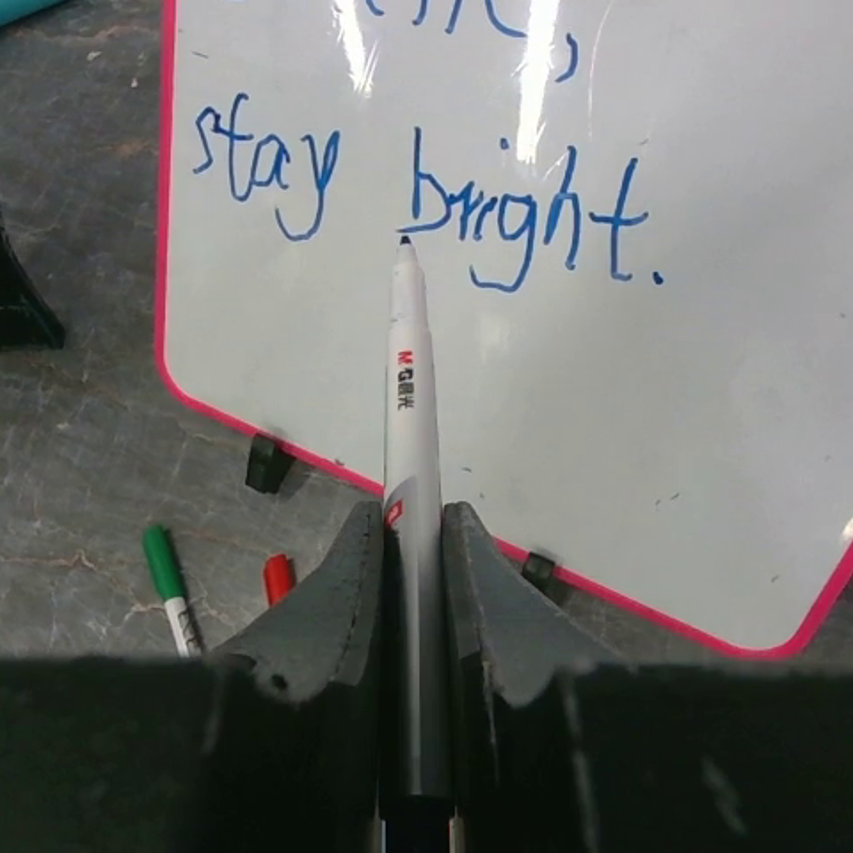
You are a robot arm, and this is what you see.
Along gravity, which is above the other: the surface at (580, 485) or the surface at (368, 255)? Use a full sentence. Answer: The one that's higher is the surface at (368, 255).
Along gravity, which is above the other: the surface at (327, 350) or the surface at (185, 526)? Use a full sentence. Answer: The one that's higher is the surface at (327, 350).
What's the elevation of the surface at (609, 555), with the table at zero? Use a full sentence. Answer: The surface at (609, 555) is 1.6 inches above the table.
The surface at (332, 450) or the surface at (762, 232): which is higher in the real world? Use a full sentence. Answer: Of the surface at (332, 450) and the surface at (762, 232), the surface at (762, 232) is higher.
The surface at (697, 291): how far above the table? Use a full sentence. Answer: Measured up from the table, the surface at (697, 291) is at 5.2 inches.
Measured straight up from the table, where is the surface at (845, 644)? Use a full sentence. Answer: The surface at (845, 644) is 0.0 inches above the table.
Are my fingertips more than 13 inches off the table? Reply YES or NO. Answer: NO
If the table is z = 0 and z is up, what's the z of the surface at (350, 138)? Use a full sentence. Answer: Measured up from the table, the surface at (350, 138) is at 5.4 inches.
